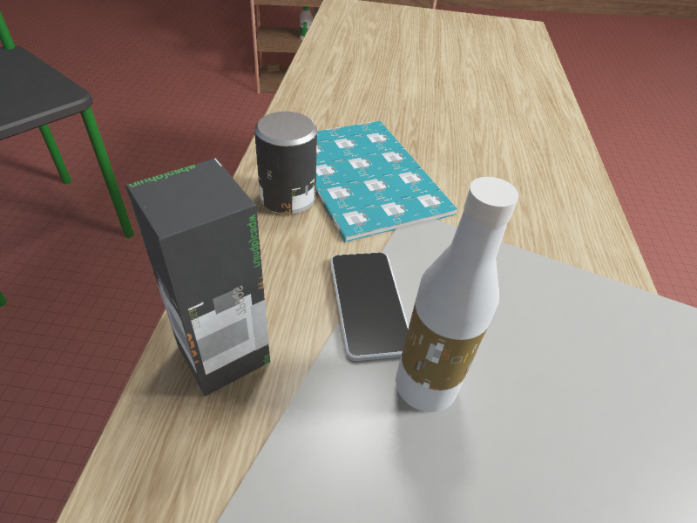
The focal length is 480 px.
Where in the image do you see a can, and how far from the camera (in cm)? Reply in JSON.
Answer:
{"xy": [287, 161], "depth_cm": 56.4}

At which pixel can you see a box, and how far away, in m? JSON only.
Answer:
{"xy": [206, 268], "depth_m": 0.341}

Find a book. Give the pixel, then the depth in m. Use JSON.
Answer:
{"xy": [373, 182], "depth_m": 0.671}

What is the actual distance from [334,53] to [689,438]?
0.87 meters

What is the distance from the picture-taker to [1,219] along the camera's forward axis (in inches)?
59.87

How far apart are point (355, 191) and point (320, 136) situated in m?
0.14

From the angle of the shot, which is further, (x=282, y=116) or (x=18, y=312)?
(x=18, y=312)

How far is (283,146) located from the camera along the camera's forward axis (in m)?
0.55

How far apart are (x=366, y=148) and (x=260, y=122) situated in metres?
0.21

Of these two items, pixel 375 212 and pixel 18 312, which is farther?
pixel 18 312

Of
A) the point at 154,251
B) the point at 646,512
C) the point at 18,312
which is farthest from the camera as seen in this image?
the point at 18,312

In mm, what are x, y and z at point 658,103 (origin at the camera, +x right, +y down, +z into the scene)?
(1540, -786, 2402)

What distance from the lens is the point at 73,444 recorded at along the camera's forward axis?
1.05 m

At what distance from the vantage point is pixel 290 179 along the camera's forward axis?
0.58m

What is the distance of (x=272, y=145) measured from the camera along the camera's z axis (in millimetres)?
550

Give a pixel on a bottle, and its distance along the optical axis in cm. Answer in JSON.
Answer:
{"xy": [456, 301], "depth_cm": 34.0}

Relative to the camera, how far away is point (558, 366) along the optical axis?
1.603ft

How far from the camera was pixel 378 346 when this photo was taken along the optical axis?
1.578ft

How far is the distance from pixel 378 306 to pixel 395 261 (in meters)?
0.08

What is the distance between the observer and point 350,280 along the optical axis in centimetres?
54.1

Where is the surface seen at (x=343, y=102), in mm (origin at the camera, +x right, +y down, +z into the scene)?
(-8, -278, 845)
